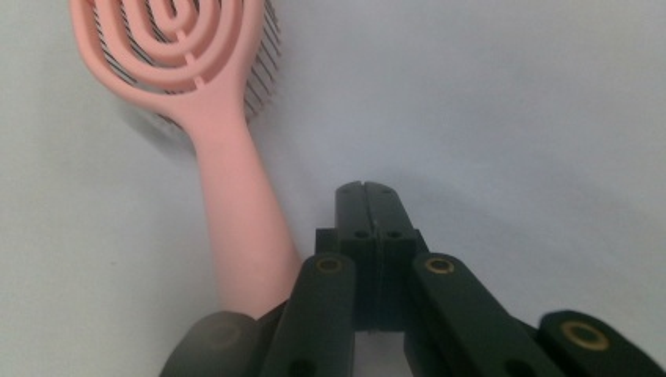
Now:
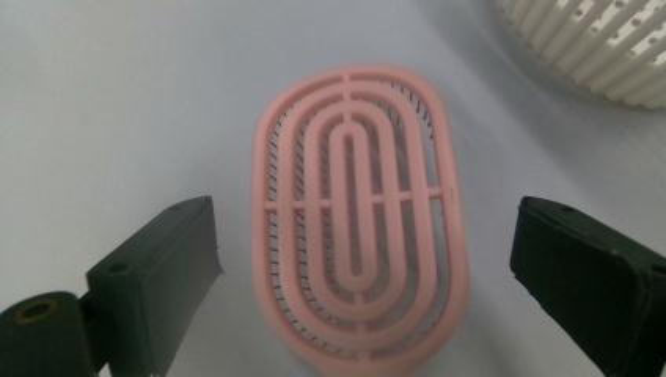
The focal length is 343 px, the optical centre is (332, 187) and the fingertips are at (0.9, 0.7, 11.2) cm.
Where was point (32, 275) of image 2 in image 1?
out of view
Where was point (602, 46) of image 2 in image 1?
out of view
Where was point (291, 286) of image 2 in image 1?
[120, 49]
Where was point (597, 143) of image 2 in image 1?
out of view
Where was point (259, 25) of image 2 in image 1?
out of view
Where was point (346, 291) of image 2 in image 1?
[169, 33]
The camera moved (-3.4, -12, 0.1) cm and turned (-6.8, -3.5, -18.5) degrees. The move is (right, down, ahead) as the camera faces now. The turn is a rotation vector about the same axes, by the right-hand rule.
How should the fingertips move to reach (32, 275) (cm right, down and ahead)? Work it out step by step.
Same point in image 1: out of view, so can't triangulate
Depth by eye ≈ 16.4 cm
Right of the camera ≈ -14.5 cm
Down from the camera ≈ 4.2 cm
From the fingertips = (right, down, depth) - fingertips = (-14.5, 4.2, 16.4) - (0.9, 0.7, 11.2) = (-15.4, 3.5, 5.2) cm
Between the fingers? no
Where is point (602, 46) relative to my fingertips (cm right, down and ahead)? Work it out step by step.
Same point in image 1: out of view, so can't triangulate
Depth by eye ≈ 12.8 cm
Right of the camera ≈ 10.2 cm
Down from the camera ≈ -5.4 cm
From the fingertips = (right, down, depth) - fingertips = (10.2, -5.4, 12.8) - (0.9, 0.7, 11.2) = (9.3, -6.1, 1.6) cm
Between the fingers? no
